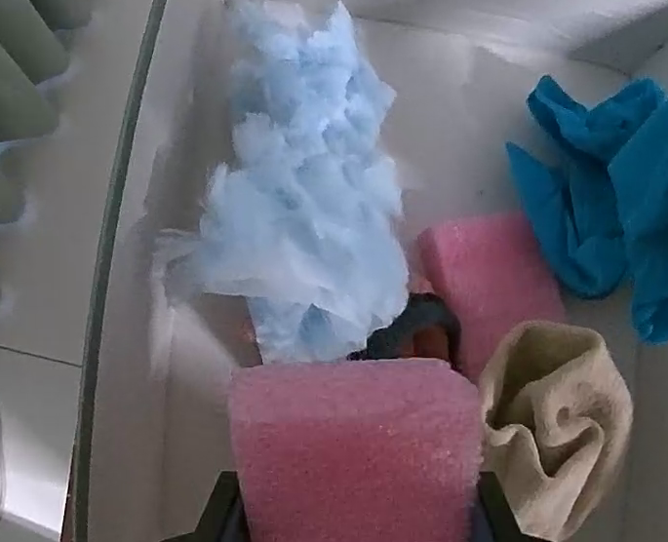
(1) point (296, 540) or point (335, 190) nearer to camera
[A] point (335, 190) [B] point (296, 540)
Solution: [B] point (296, 540)
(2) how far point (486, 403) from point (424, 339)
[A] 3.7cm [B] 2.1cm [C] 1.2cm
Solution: [A] 3.7cm
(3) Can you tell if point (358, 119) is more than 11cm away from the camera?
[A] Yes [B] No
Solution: [A] Yes
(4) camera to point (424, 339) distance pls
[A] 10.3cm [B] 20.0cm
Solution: [B] 20.0cm
